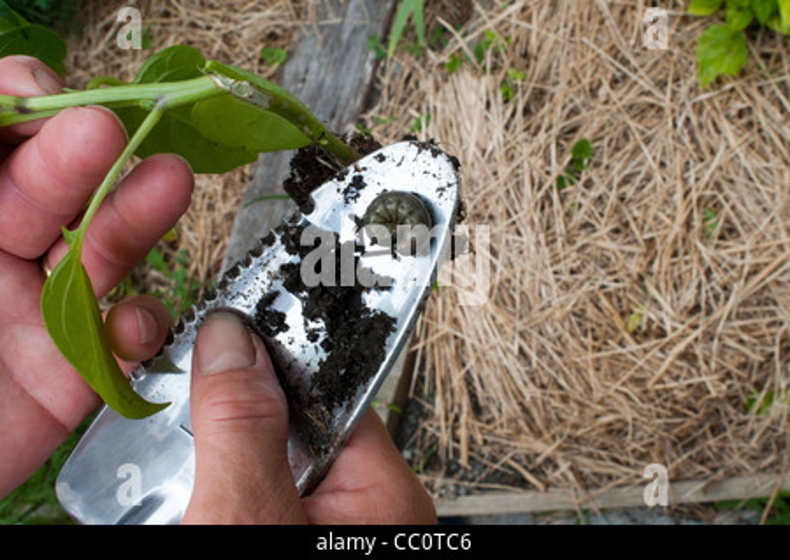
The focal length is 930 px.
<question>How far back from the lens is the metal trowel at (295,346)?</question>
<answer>260 millimeters</answer>
